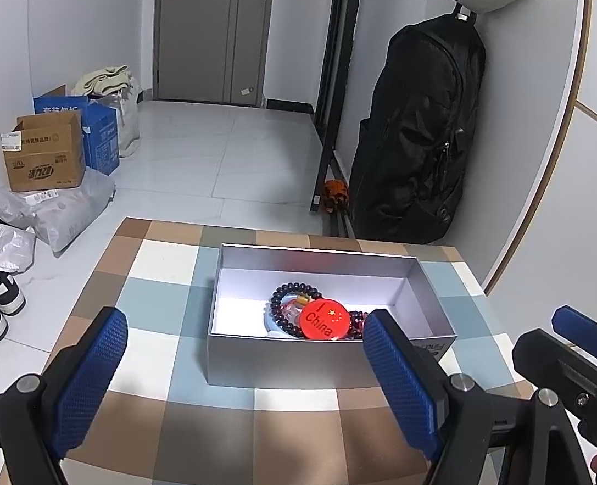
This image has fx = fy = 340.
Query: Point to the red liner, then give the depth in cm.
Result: This image doesn't seem to have a red liner in it.
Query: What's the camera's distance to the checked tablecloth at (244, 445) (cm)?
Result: 19.8 centimetres
